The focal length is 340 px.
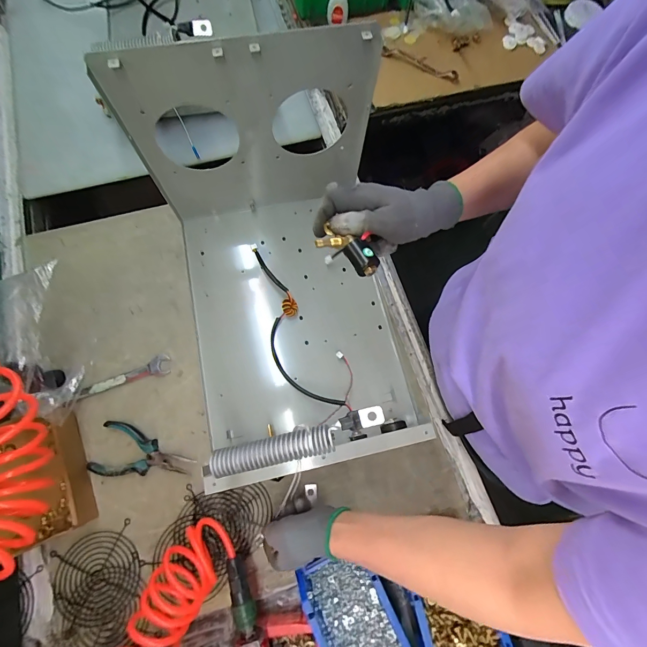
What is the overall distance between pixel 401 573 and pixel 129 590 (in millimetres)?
395

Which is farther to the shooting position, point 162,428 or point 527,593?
point 162,428

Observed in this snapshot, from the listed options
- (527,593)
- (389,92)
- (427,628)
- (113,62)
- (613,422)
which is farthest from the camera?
(389,92)

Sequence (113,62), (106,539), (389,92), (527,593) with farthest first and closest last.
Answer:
(389,92), (106,539), (113,62), (527,593)

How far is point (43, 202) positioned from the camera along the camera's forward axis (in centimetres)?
67.4

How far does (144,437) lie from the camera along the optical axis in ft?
1.753

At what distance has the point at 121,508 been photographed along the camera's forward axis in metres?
0.505

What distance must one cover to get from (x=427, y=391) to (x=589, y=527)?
1.129ft

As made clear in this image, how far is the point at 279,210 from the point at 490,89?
21.65 inches

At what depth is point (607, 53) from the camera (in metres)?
0.225

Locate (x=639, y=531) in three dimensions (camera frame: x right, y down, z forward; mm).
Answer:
(185, 122, 199)

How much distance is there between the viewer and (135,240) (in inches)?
24.60

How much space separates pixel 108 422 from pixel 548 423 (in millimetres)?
582

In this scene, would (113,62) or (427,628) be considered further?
(427,628)

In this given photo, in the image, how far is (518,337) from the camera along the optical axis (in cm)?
26.3

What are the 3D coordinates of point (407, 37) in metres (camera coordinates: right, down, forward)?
(0.190, -0.649, 0.769)

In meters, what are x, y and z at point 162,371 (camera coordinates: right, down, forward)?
(-0.269, 0.080, 0.563)

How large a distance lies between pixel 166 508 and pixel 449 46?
3.502ft

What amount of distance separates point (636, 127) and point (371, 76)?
13.24 inches

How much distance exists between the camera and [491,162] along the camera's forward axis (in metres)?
0.375

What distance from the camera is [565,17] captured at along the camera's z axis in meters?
0.816

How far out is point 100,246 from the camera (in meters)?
0.615

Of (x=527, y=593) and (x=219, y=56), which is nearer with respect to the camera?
(x=527, y=593)
